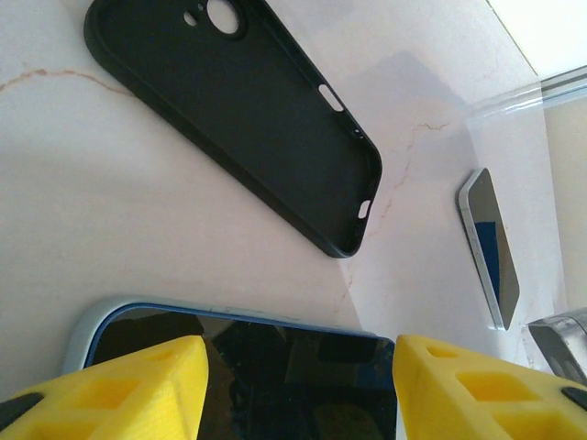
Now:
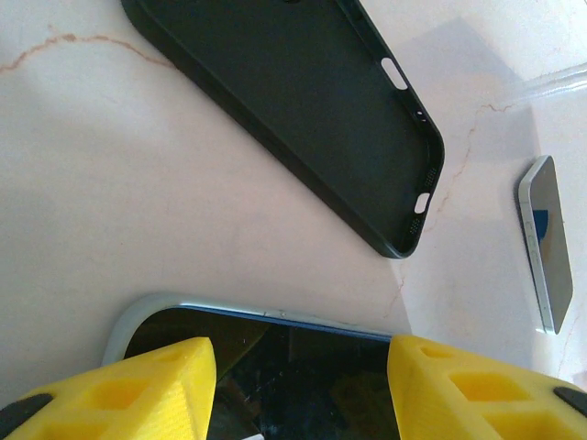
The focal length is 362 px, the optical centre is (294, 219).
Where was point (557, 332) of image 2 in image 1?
[506, 328]
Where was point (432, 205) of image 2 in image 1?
[374, 211]
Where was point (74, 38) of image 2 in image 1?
[45, 73]
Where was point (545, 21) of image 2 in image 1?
[473, 52]
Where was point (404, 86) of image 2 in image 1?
[341, 108]
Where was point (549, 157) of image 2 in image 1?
[485, 169]
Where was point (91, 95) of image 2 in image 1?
[60, 119]
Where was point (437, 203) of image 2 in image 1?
[380, 210]
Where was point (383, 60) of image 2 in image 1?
[320, 86]
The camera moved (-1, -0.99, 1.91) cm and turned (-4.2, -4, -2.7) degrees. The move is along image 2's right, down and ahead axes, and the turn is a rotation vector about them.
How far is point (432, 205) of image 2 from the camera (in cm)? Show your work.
In image 1: (374, 211)
Lens distortion: small
Without the rotation = (374, 211) rotated by (4.2, 4, 2.7) degrees = (402, 188)
Disparity in x = 402 − 432 = -30 px
Pixels from centre = 402 − 294 = 108 px
Depth = (focal length × move right − pixels from centre × move ahead) / disparity = (362 × (-1) − 108 × 1.91) / (-30) = (-362 − 206.28) / (-30) = -568.28 / (-30) = 18.9 cm
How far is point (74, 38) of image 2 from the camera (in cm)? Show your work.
In image 1: (45, 73)
Lens distortion: small
Without the rotation = (45, 73) rotated by (4.2, 4, 2.7) degrees = (81, 37)
Disparity in x = 81 − 74 = 7 px, too small to triangulate
Depth by eye ≈ 8.8 cm
